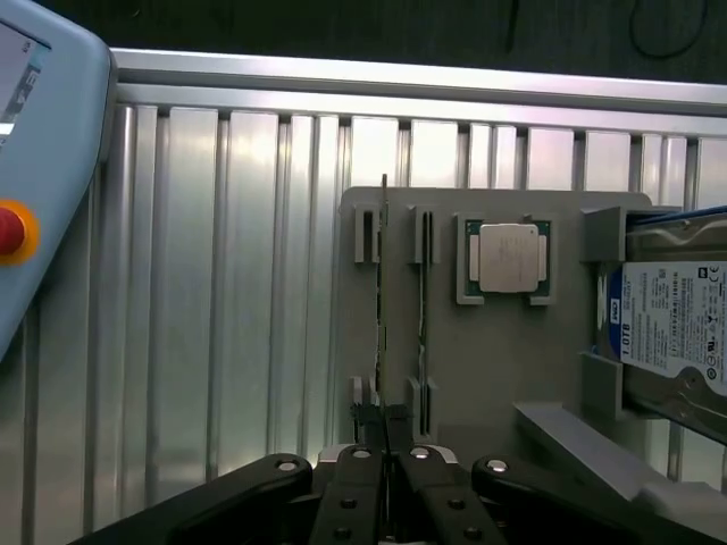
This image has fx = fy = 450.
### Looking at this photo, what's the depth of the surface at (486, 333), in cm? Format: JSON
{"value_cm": 29.3}

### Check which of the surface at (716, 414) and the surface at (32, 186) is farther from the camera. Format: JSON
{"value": "surface at (32, 186)"}

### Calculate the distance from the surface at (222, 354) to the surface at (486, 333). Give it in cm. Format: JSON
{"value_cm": 17.5}

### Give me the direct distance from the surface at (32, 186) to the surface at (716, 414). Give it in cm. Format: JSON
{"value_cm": 36.7}

